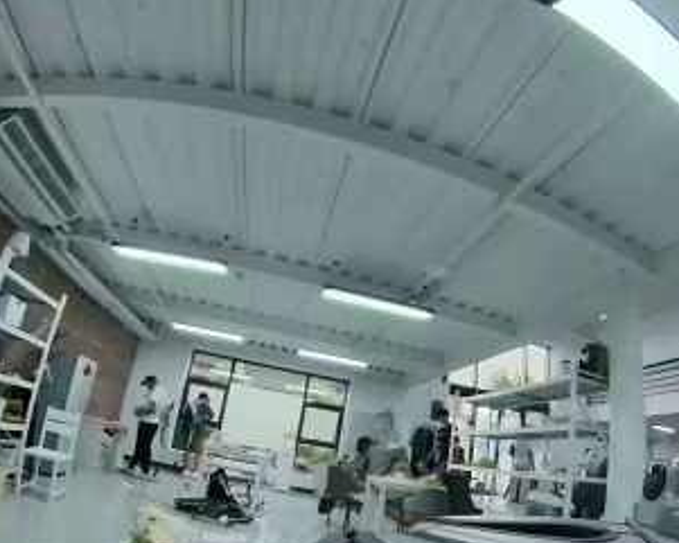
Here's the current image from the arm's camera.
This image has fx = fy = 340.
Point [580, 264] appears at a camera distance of 294.8 centimeters.
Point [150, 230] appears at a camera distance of 378.6 centimeters.
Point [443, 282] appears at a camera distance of 383.0 centimeters.
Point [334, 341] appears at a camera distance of 558.0 centimeters.
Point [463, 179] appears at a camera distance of 221.7 centimeters.
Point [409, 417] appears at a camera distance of 546.0 centimeters.
